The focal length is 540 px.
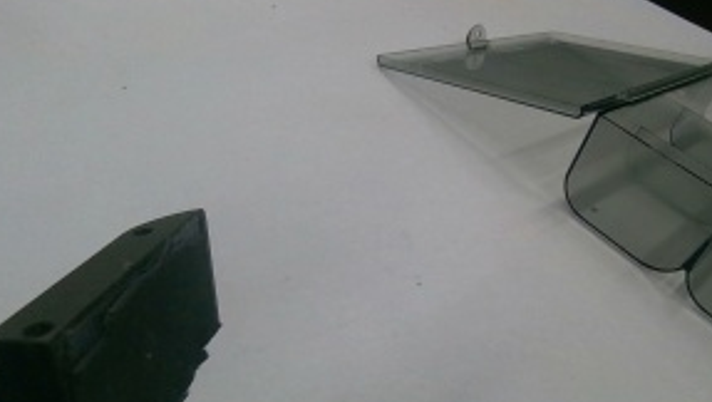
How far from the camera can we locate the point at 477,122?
0.274 m

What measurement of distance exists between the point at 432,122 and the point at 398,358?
0.141 meters

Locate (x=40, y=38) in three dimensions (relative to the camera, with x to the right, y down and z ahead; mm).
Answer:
(-132, -69, 246)

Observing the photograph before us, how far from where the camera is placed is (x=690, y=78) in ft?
0.877

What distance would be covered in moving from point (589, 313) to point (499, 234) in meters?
0.045

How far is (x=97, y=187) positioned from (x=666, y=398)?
0.195m

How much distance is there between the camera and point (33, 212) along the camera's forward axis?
16.9 cm

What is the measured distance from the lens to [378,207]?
8.05 inches

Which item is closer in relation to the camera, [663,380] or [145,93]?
[663,380]

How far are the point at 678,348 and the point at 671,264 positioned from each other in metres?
0.036

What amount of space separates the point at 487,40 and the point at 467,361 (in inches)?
10.44

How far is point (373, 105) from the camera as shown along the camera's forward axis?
0.867 feet

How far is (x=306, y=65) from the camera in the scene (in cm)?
28.0

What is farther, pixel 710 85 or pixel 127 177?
pixel 710 85

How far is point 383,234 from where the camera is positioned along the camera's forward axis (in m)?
0.193

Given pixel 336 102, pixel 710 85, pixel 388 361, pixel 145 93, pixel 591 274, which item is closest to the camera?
pixel 388 361

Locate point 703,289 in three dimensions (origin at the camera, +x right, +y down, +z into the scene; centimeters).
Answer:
(13.3, 3.4, 19.2)

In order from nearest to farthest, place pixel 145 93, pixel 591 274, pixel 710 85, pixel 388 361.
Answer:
pixel 388 361 < pixel 591 274 < pixel 145 93 < pixel 710 85

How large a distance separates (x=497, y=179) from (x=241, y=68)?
131 mm

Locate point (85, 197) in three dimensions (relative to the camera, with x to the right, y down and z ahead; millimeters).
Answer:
(-84, -1, 178)

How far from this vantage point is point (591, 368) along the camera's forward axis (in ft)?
0.536

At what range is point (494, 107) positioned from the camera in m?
0.290

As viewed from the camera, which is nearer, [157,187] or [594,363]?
[594,363]
